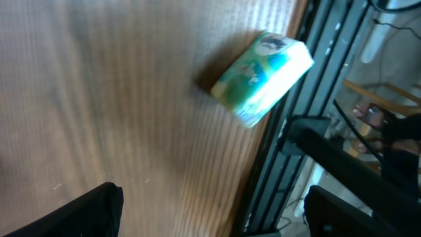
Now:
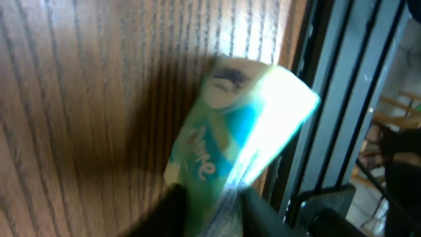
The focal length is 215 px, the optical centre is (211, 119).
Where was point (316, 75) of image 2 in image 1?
[310, 36]
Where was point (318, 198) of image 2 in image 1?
[304, 120]
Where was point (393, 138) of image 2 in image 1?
[396, 126]
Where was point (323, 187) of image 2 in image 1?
[308, 114]
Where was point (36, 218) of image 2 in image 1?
[141, 103]
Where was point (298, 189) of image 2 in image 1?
[291, 113]
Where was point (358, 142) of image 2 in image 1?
[335, 90]
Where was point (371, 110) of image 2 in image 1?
[346, 64]
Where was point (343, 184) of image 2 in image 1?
[322, 115]
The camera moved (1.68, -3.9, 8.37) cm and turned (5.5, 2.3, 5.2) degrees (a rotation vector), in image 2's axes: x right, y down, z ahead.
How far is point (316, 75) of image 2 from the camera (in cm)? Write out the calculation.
Match in image 1: (310, 36)
Lens distortion: small
With the camera's turn undone = (310, 36) rotated by (-5.5, -2.3, -5.2) degrees = (290, 52)
Disparity in x = 290 - 316 = -26 px
Pixels from centre = 290 - 211 = 79 px
Depth = (focal length * move right - pixels from centre * move ahead) / disparity = (215 * 1.68 - 79 * 8.37) / (-26) = (361.2 - 661.23) / (-26) = -300.03 / (-26) = 11.5 cm
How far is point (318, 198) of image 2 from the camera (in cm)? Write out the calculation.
Match in image 1: (304, 120)
Lens distortion: small
With the camera's turn undone = (304, 120) rotated by (-5.5, -2.3, -5.2) degrees = (295, 133)
Disparity in y = 133 - 198 = -65 px
Pixels from centre = 133 - 119 = 14 px
Depth = (focal length * move down - pixels from centre * move ahead) / disparity = (215 * (-3.9) - 14 * 8.37) / (-65) = (-838.5 - 117.18) / (-65) = -955.68 / (-65) = 14.7 cm
